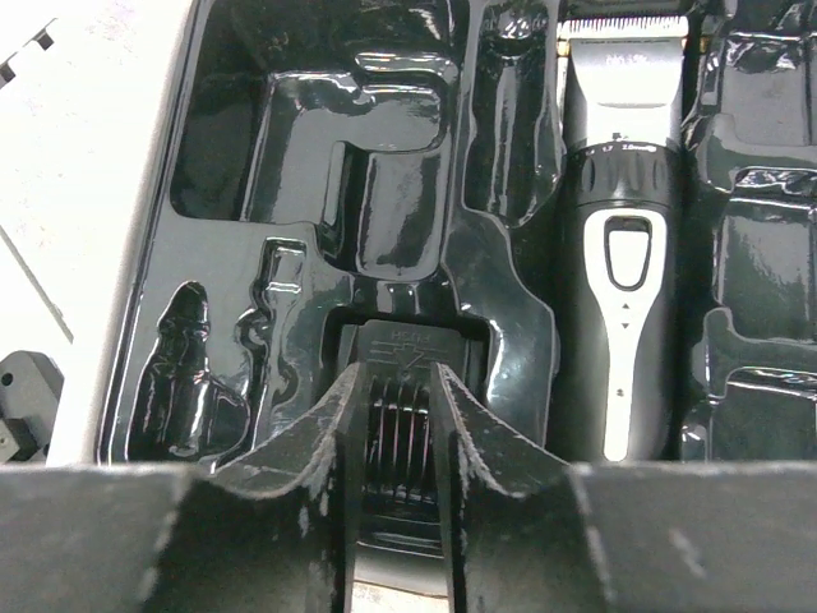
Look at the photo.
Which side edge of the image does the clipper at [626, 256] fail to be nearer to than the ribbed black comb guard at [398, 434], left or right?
left

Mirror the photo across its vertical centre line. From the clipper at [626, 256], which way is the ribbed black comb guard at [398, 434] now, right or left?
right

